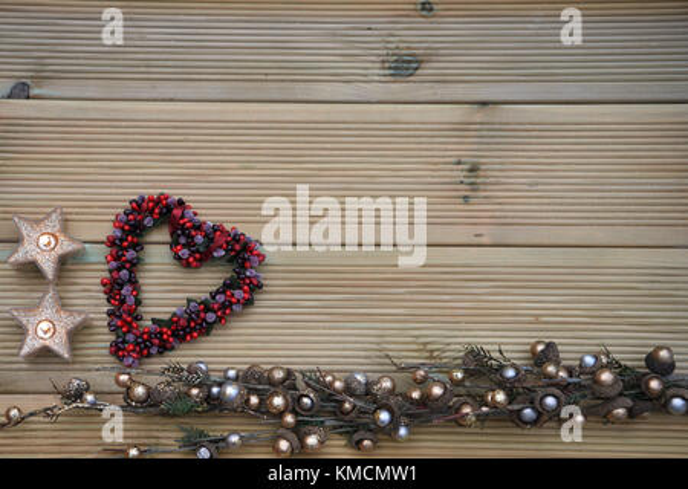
viewer distance to the point at [514, 136]: 0.848 meters
range the heart-shaped berry wreath at [188, 255] to the star-shaped candle at [48, 326]: 0.156 meters
range to the heart-shaped berry wreath: 0.820 meters
lens-to-star-shaped candle at [48, 326] distance: 0.811 meters
lens-to-point at [279, 390] distance: 0.795 meters
the point at [526, 228] depth from viewpoint: 0.840 meters
